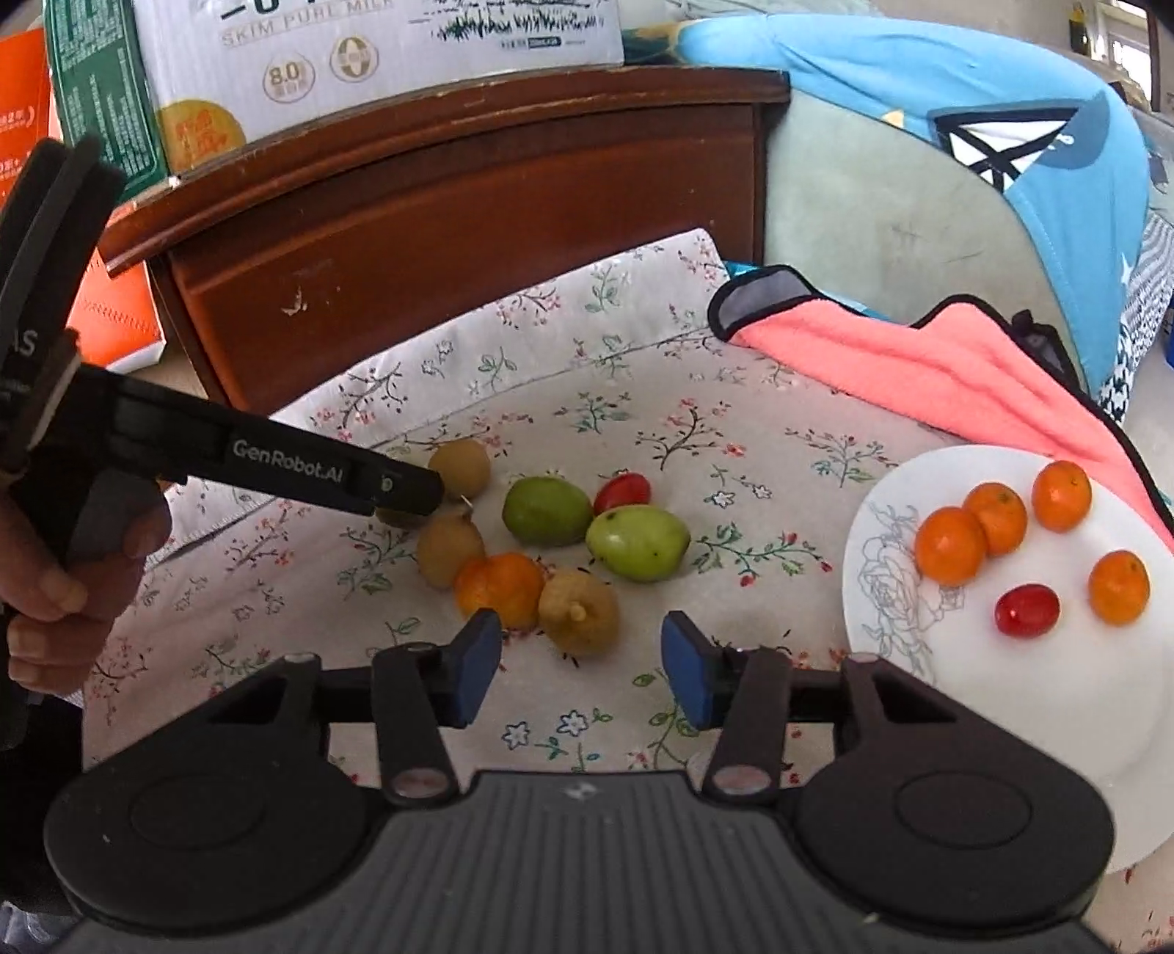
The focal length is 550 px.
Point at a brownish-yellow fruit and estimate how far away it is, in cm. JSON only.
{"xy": [462, 461], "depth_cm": 24.4}
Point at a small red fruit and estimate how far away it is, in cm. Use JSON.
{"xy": [1025, 610], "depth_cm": 14.8}
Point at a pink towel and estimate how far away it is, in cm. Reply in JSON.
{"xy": [955, 376], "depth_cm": 24.6}
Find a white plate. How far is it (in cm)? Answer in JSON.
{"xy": [931, 634], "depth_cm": 16.5}
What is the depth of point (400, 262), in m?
0.298
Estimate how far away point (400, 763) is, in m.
0.059
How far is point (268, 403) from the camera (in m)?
0.304
